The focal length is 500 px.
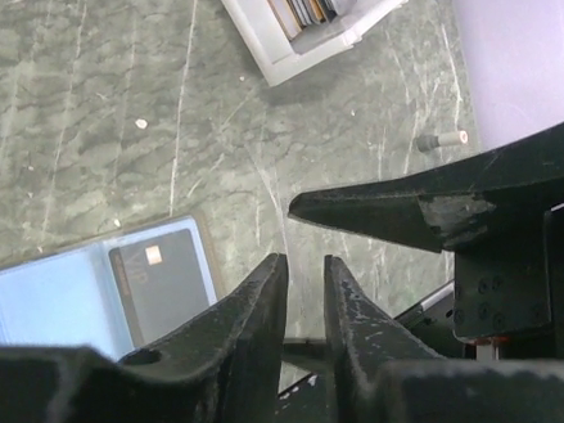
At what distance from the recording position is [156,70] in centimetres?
35.6

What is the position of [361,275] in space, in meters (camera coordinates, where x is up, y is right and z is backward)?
(-0.062, 0.077, -0.481)

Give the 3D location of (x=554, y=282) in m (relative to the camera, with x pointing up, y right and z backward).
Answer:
(-0.024, 0.091, -0.160)

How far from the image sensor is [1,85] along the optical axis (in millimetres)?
292

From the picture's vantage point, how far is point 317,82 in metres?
0.463

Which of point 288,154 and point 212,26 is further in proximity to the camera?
point 288,154

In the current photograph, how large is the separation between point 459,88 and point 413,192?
53.5cm

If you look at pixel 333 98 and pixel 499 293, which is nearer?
pixel 499 293

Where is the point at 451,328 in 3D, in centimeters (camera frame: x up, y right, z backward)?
(-12.1, 17.6, -51.0)

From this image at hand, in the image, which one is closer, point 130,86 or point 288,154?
point 130,86

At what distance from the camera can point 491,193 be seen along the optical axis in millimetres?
159

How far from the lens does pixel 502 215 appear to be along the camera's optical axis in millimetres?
172

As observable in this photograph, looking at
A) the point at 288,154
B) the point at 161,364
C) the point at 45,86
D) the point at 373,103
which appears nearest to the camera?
the point at 161,364

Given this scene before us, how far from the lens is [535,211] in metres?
0.168

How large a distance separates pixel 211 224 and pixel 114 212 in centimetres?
7.2

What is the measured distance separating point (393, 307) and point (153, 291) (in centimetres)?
27.3

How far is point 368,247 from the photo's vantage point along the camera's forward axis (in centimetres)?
49.0

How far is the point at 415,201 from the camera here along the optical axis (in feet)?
0.558

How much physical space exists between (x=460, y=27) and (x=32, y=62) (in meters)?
0.598

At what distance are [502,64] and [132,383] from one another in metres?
0.745

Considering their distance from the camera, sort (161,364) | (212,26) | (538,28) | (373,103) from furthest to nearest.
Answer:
1. (538,28)
2. (373,103)
3. (212,26)
4. (161,364)

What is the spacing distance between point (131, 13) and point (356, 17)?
0.178m

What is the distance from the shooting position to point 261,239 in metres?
0.404
